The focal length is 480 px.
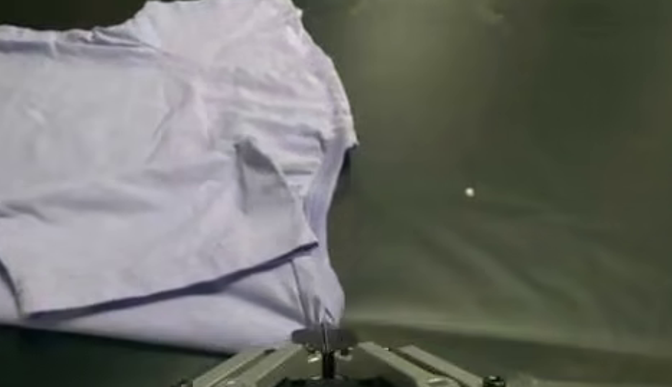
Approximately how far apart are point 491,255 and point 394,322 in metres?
0.08

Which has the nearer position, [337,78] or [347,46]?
[337,78]

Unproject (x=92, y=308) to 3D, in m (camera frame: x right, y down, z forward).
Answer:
(-0.128, 0.061, 0.237)

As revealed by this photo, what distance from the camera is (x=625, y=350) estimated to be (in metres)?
0.24

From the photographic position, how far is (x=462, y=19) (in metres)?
0.49

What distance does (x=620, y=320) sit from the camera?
0.26 meters

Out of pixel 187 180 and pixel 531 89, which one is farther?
pixel 531 89

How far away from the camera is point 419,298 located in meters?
0.26

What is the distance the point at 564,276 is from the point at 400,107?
0.18m

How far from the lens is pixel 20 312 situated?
0.23 metres

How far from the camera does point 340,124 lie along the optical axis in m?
0.35

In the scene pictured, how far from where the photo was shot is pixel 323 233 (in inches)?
11.16

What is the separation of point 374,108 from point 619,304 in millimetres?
212

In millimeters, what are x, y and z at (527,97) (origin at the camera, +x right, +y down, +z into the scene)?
(155, -78, 401)

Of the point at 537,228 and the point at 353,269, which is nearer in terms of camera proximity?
the point at 353,269

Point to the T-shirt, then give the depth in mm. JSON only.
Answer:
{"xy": [94, 166], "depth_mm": 309}

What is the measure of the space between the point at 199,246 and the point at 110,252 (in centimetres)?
5.2

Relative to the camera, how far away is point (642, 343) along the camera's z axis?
247 mm
